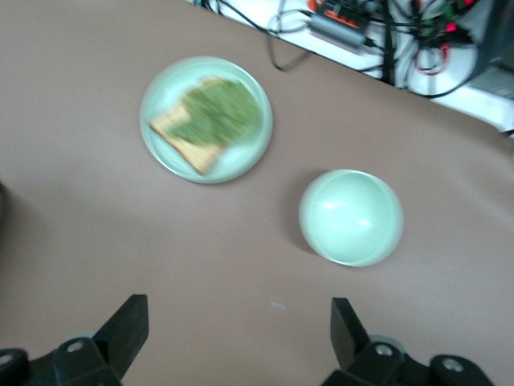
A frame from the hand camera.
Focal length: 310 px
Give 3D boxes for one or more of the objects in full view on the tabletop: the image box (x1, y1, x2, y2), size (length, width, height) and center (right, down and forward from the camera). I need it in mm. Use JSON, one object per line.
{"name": "mint green bowl", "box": [299, 170, 403, 266], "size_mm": [143, 134, 48], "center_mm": [140, 38, 469]}
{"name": "mint green plate", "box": [140, 57, 273, 183], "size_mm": [213, 202, 20], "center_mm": [-81, -119, 506]}

